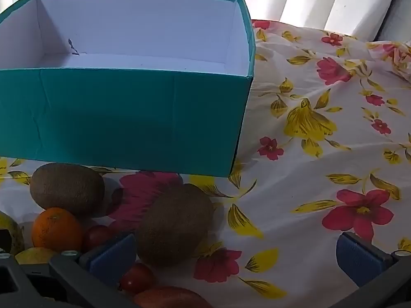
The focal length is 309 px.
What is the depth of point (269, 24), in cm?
51.9
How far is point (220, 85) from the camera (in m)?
0.209
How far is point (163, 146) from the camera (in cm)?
25.1
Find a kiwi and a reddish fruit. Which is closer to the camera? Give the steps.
Kiwi: pixel (175, 227), depth ~ 21.0 cm
Reddish fruit: pixel (173, 301), depth ~ 16.3 cm
Comparison: 16.3 < 21.0
Closer to the camera: reddish fruit
